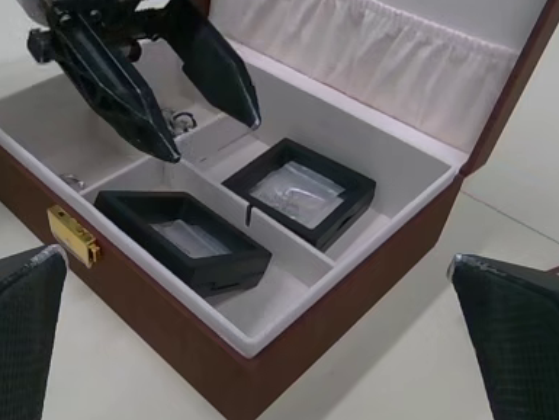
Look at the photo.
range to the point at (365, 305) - 0.294 meters
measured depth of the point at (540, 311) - 0.080 meters
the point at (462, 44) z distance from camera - 0.310 meters
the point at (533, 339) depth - 0.082 meters
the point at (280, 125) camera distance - 0.374 meters
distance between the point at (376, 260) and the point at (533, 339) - 0.189 meters
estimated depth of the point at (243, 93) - 0.288 meters
